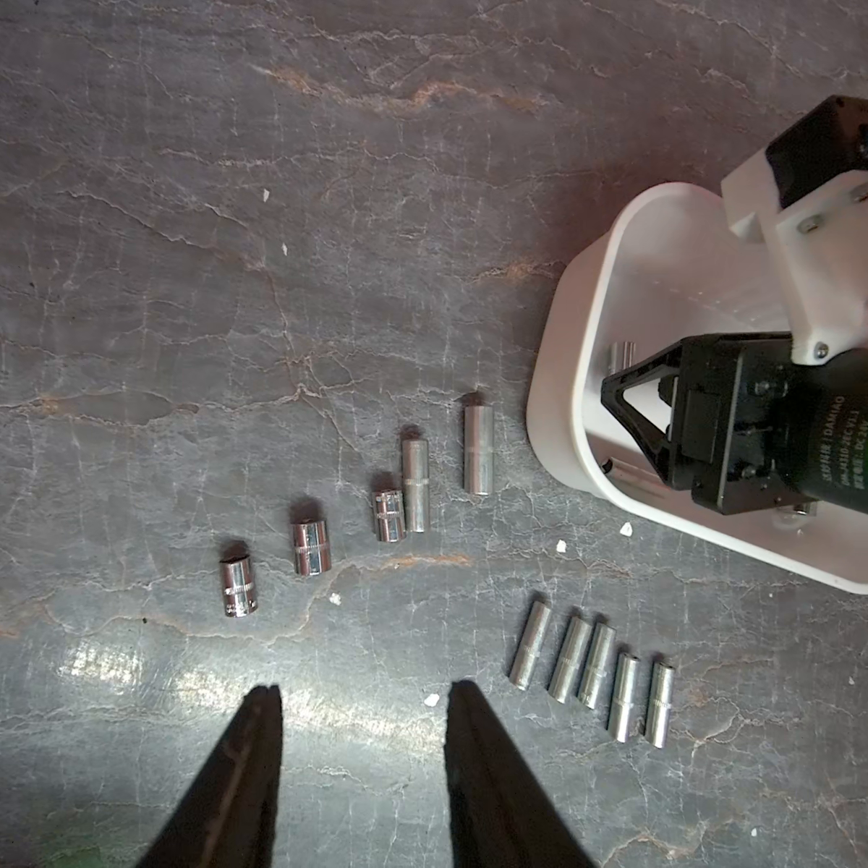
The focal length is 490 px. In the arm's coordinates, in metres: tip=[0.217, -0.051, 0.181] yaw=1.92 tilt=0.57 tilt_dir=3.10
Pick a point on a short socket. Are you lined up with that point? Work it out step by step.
Short socket: at (307, 532)
Spot straight below the gripper: (286, 548)
Gap right in the picture ≈ 0.009 m
Gap up in the picture ≈ 0.011 m
Picture right, in the arm's axes = (cos(yaw), sin(yaw)) = (cos(1.92), sin(1.92)) = (-0.342, 0.940)
Picture up, in the arm's axes = (-sin(yaw), cos(yaw)) = (-0.940, -0.342)
Move = gap right * picture right + gap up * picture up = 0.009 * (-0.342, 0.940) + 0.011 * (-0.940, -0.342) = (-0.013, 0.005) m
Goal = tip + move = (0.217, -0.051) + (-0.013, 0.005) = (0.204, -0.046) m
Length of the move = sqrt((-0.013)^2 + 0.005^2) = 0.014 m
Lined up (within 0.02 m)? 0.014 < 0.02, so yes
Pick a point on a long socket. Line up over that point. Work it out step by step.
Long socket: at (577, 634)
Spot straight below the gripper: (286, 548)
Gap right in the picture ≈ 0.173 m
Gap up in the picture ≈ -0.053 m
Picture right, in the arm's axes = (cos(yaw), sin(yaw)) = (cos(1.92), sin(1.92)) = (-0.342, 0.940)
Picture up, in the arm's axes = (-sin(yaw), cos(yaw)) = (-0.940, -0.342)
Move = gap right * picture right + gap up * picture up = 0.173 * (-0.342, 0.940) + (-0.053) * (-0.940, -0.342) = (-0.009, 0.181) m
Goal = tip + move = (0.217, -0.051) + (-0.009, 0.181) = (0.208, 0.130) m
Length of the move = sqrt((-0.009)^2 + 0.181^2) = 0.181 m
Lined up before moving (within 0.02 m)? 0.181 >= 0.02, so no
